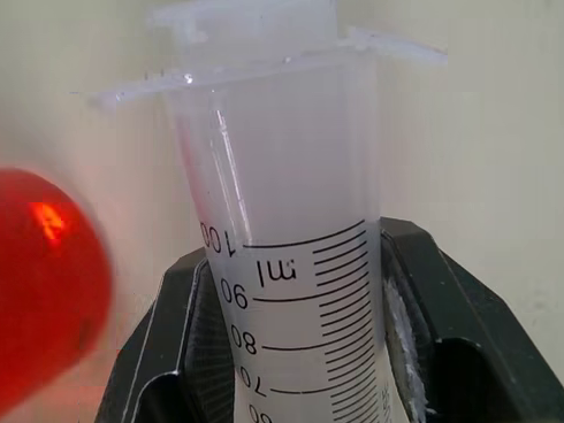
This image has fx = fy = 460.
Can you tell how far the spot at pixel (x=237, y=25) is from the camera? 6.9 cm
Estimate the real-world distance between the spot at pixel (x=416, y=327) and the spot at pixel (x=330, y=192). 2.3 cm
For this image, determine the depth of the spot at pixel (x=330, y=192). 7.1 cm
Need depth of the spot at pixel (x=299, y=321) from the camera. 7.6 cm
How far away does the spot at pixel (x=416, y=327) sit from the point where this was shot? 6.6 cm
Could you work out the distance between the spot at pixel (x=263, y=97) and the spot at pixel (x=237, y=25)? 1.3 cm
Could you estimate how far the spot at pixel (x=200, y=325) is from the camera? 6.9 cm
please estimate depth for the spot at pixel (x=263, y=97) 6.6 cm
